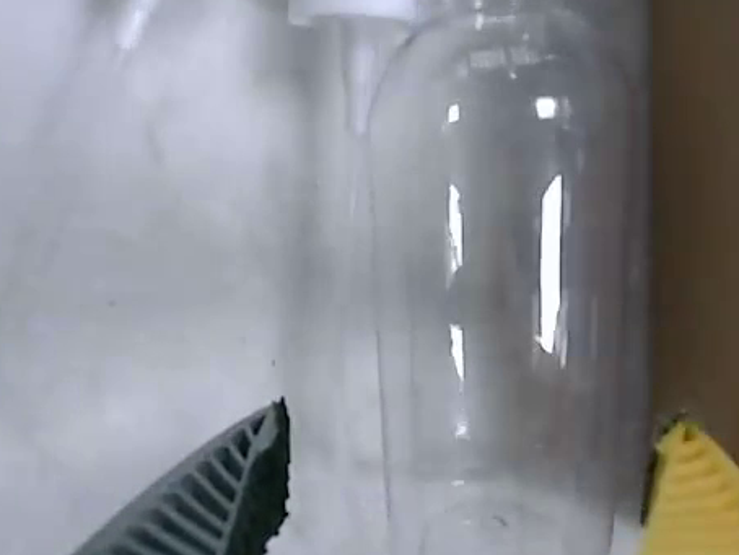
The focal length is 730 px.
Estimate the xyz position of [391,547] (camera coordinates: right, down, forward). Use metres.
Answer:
(0.005, 0.064, 0.173)

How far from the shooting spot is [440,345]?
161mm

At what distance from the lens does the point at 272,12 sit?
0.146 m

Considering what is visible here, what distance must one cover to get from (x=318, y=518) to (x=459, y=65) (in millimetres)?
106

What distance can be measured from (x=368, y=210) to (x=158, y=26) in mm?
55

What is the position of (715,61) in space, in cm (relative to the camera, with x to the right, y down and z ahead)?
(5.6, -3.5, 12.3)

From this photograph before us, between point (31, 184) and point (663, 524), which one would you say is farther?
point (31, 184)

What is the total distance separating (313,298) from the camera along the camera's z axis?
0.160 m

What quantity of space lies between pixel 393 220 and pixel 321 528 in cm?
7.5

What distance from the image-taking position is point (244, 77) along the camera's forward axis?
0.149 m

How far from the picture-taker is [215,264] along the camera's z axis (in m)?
0.157

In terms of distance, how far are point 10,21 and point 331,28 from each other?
0.064 meters

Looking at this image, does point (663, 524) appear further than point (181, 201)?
No

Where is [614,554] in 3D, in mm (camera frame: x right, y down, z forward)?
(57, 65, 172)

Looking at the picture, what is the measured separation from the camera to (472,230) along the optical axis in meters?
0.155

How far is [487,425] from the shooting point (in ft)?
0.539

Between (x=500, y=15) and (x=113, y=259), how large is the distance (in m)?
0.094

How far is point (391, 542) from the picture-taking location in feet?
0.566

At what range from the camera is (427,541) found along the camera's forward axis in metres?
0.172

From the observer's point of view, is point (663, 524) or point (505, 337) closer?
point (663, 524)
